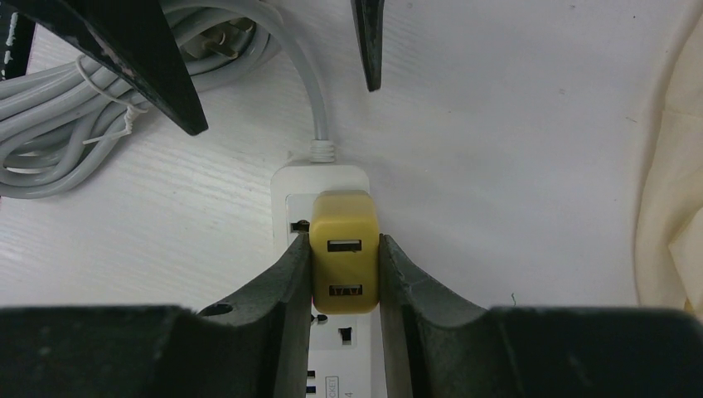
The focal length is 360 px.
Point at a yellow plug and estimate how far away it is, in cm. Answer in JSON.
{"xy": [345, 231], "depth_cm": 13.0}
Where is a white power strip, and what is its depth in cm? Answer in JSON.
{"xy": [337, 356], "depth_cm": 18.4}
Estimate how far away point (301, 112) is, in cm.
19.8
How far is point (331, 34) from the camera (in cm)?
19.2
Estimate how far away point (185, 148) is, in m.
0.202
